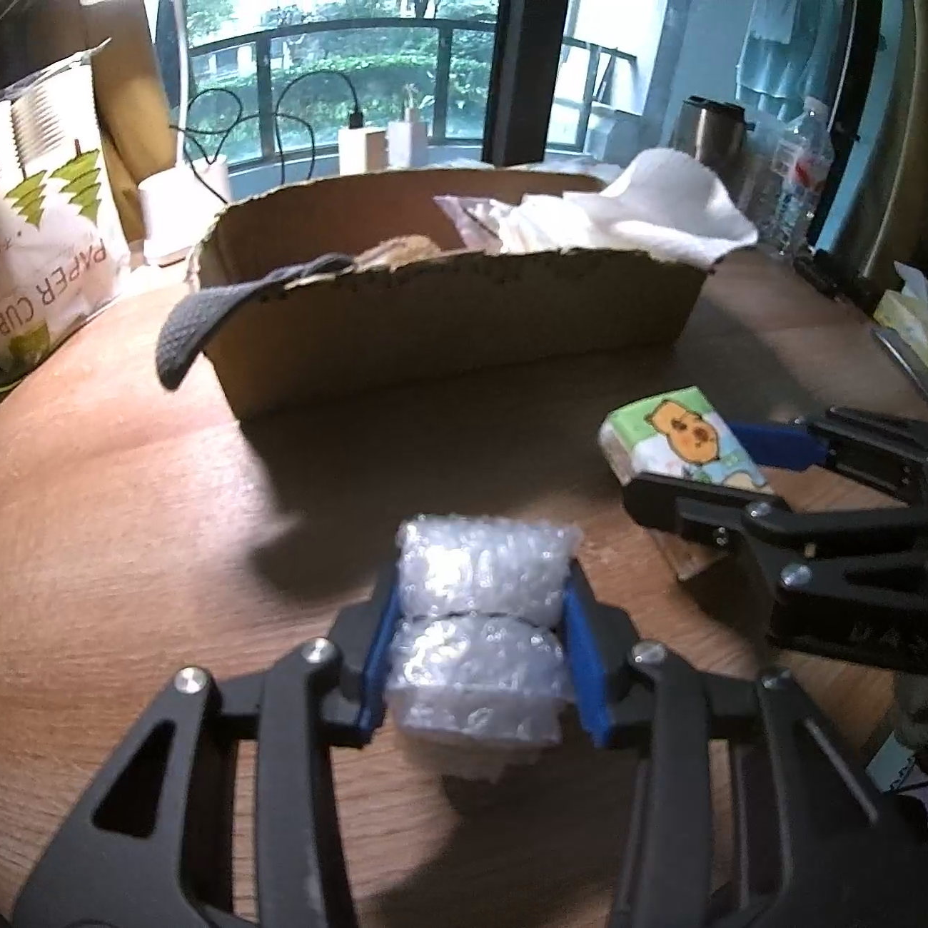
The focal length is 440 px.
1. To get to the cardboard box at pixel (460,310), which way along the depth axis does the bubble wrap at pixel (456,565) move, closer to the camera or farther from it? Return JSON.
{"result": "farther"}
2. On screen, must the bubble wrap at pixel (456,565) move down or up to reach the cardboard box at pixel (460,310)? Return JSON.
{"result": "up"}
